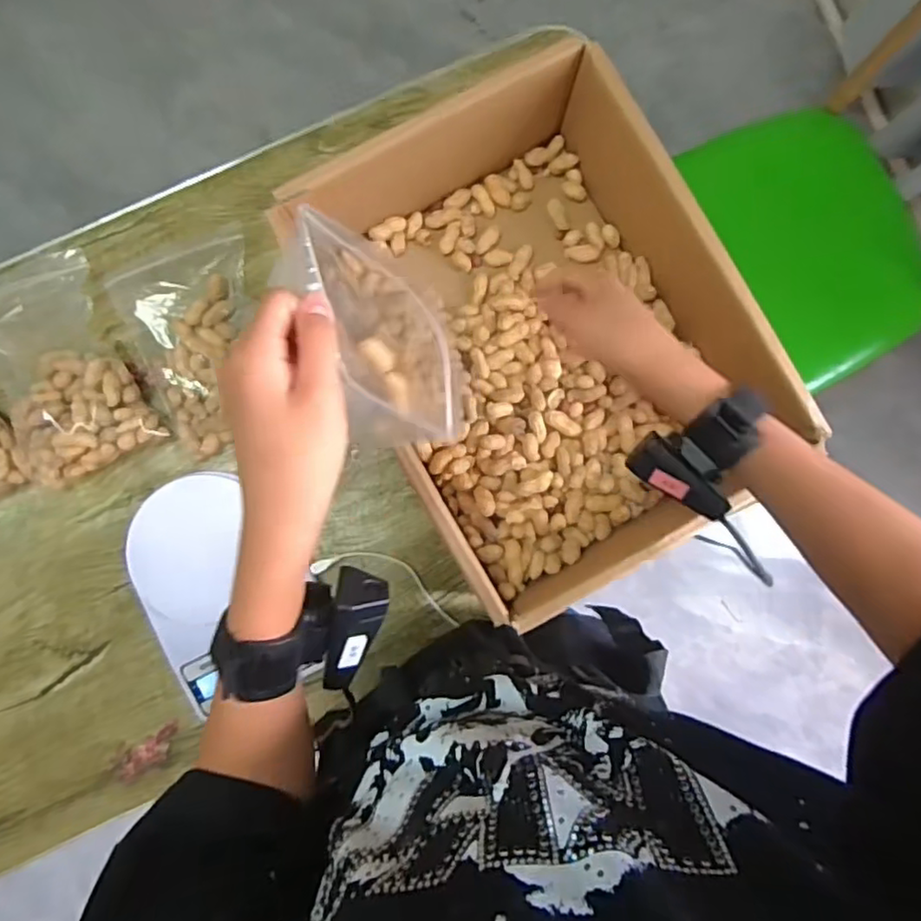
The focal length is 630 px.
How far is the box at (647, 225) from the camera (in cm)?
56.4
